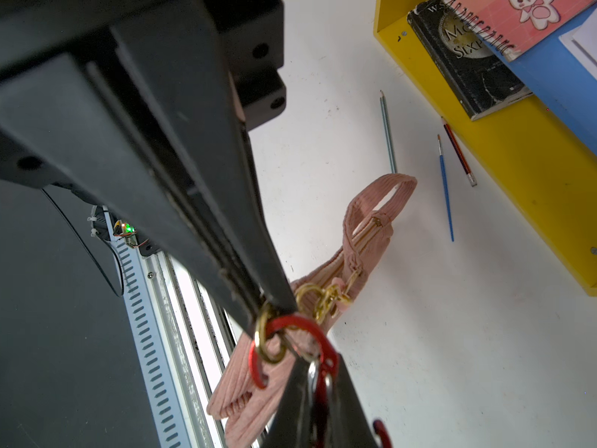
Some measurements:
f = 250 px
1. depth of the blue brush located at (445, 189) relative to the spot at pixel (577, 128), how much more
(Unit: centimetres) Answer in a sentence.
With the spot at pixel (577, 128) set to zero depth, the blue brush located at (445, 189) sits at 14.1 cm.
2. depth of the spot at pixel (472, 189) relative to the red metal clasp located at (302, 326), how much more
(Unit: centimetres) Answer in a sentence.
With the red metal clasp located at (302, 326) set to zero depth, the spot at pixel (472, 189) sits at 28.7 cm.
3. depth of the spot at pixel (358, 131) relative to the spot at pixel (583, 115), how much more
(Unit: centimetres) Answer in a sentence.
With the spot at pixel (583, 115) set to zero depth, the spot at pixel (358, 131) sits at 19.4 cm.
4. What's the distance from my viewpoint to the spot at pixel (324, 351) in centimetres? Answer in a sentence.
The estimated depth of the spot at pixel (324, 351) from the camera is 7.6 cm.
5. What's the spatial distance between the red metal clasp located at (302, 326) and the blue brush located at (445, 189) in centimetres? Answer in a sentence.
The estimated distance from the blue brush located at (445, 189) to the red metal clasp located at (302, 326) is 37.7 cm.
6. I'd like the distance from the camera to the spot at pixel (168, 213). (Unit: centimetres) Answer in a sentence.
From where the picture was taken, the spot at pixel (168, 213) is about 6.4 cm away.
